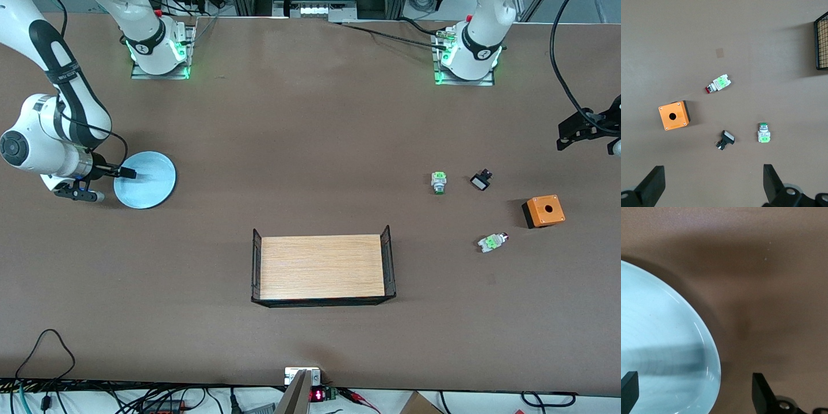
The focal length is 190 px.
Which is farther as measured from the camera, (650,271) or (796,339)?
(796,339)

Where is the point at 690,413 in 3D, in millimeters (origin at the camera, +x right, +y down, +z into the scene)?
(-32, 96, 179)

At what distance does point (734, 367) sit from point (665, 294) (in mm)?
83

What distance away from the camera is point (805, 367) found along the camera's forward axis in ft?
0.54

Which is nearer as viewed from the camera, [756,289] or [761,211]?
[761,211]

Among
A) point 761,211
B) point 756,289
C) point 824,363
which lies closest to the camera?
point 761,211

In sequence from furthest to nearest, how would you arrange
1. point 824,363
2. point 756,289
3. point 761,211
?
1. point 824,363
2. point 756,289
3. point 761,211

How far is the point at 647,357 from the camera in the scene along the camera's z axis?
16.1 cm

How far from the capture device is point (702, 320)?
145 mm

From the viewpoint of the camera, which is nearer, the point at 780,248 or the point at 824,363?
the point at 780,248

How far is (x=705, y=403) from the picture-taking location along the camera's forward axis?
0.560ft

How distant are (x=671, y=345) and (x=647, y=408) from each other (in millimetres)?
80

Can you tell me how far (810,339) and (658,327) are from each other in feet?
0.39

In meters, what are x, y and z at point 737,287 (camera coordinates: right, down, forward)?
(0.009, -0.016, 0.137)

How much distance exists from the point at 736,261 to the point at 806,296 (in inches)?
2.13

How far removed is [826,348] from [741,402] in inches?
3.47

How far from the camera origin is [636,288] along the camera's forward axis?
0.444ft

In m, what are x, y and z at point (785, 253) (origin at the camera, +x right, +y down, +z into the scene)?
(0.039, -0.037, 0.127)

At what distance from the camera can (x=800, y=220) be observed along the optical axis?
0.388 feet

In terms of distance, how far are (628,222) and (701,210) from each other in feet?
0.15

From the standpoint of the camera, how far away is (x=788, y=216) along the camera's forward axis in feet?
0.39

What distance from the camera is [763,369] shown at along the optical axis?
166 mm

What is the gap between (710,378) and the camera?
0.16 m
